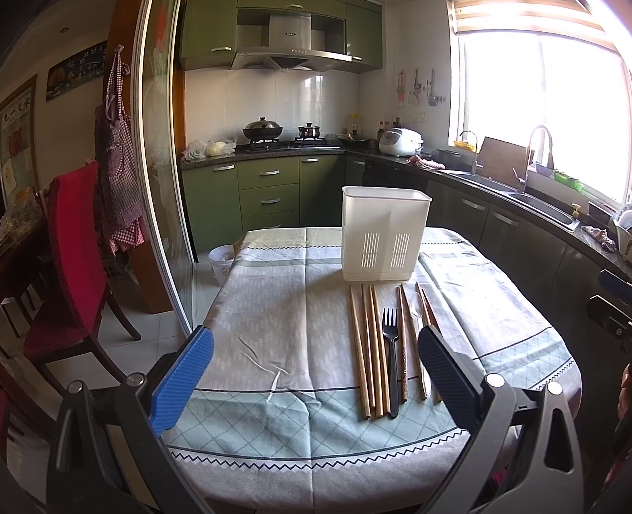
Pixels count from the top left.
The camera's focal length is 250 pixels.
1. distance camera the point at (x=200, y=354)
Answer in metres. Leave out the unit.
0.095
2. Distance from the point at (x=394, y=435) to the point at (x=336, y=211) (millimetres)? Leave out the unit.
1979
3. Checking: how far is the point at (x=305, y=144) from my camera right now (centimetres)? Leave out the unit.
189.3
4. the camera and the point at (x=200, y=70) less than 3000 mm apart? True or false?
true
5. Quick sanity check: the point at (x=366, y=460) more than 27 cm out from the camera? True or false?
false
